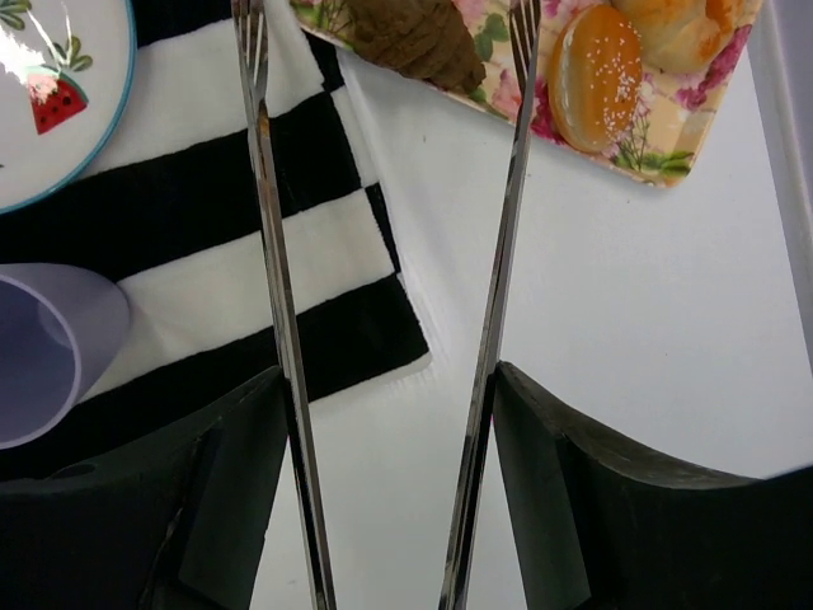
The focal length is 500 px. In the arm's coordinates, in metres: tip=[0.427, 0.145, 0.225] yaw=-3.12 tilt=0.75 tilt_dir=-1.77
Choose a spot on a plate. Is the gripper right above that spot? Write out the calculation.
Plate: pixel (93, 89)
Spot straight below the gripper: (346, 298)
Offset right in the picture ≈ -0.138 m
Offset up in the picture ≈ 0.124 m
Picture right, in the arm's axes = (cos(yaw), sin(yaw)) = (cos(-3.12), sin(-3.12)) = (-1.000, -0.022)
Picture up, in the arm's axes = (-sin(yaw), cos(yaw)) = (0.022, -1.000)
Move = offset right × picture right + offset up × picture up = -0.138 × (-1.000, -0.022) + 0.124 × (0.022, -1.000) = (0.141, -0.121) m
New position = tip + move = (0.427, 0.145) + (0.141, -0.121) = (0.568, 0.024) m
Distance to move = √(0.141² + (-0.121)²) = 0.186 m
Lined up (within 0.02 m)? 0.186 ≥ 0.02, so no
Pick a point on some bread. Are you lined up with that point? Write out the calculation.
Bread: pixel (413, 38)
Spot straight below the gripper: (346, 298)
Offset right in the picture ≈ 0.034 m
Offset up in the picture ≈ 0.139 m
Picture right, in the arm's axes = (cos(yaw), sin(yaw)) = (cos(-3.12), sin(-3.12)) = (-1.000, -0.022)
Picture up, in the arm's axes = (-sin(yaw), cos(yaw)) = (0.022, -1.000)
Move = offset right × picture right + offset up × picture up = 0.034 × (-1.000, -0.022) + 0.139 × (0.022, -1.000) = (-0.031, -0.140) m
New position = tip + move = (0.427, 0.145) + (-0.031, -0.140) = (0.396, 0.005) m
Distance to move = √((-0.031)² + (-0.140)²) = 0.143 m
Lined up (within 0.02 m)? 0.143 ≥ 0.02, so no
